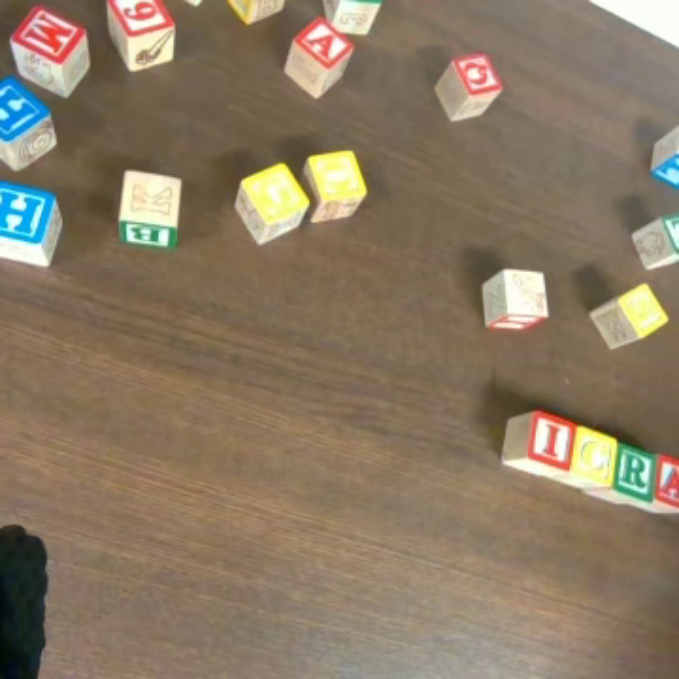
### will need to grip the yellow cube at pixel 332,168, how wide is it
I'd estimate 3.1 cm.

